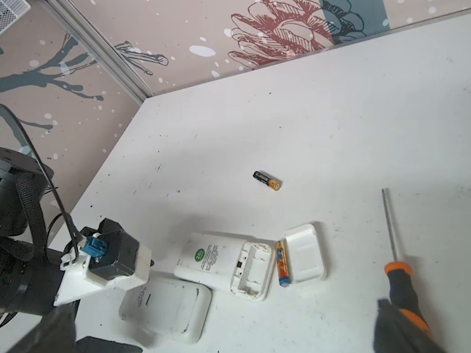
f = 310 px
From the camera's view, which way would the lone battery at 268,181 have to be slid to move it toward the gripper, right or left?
left

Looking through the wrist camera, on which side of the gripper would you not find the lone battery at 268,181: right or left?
left

